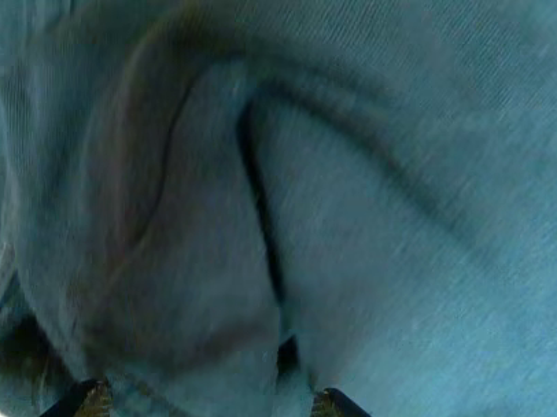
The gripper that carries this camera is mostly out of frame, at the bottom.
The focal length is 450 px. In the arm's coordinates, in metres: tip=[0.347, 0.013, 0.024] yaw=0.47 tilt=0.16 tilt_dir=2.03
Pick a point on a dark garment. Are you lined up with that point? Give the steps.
Dark garment: pixel (314, 198)
Going straight down, the gripper lands at: (210, 351)
Offset right in the picture ~ 0.026 m
Offset up in the picture ~ 0.040 m
Picture right, in the arm's axes = (cos(yaw), sin(yaw)) = (cos(0.47), sin(0.47)) = (0.892, 0.453)
Picture up, in the arm's axes = (-sin(yaw), cos(yaw)) = (-0.453, 0.892)
Move = offset right * picture right + offset up * picture up = 0.026 * (0.892, 0.453) + 0.040 * (-0.453, 0.892) = (0.005, 0.047) m
Goal = tip + move = (0.347, 0.013) + (0.005, 0.047) = (0.352, 0.060) m
Length of the move = sqrt(0.005**2 + 0.047**2) = 0.047 m
Lined up (within 0.02 m)? 0.047 >= 0.02, so no
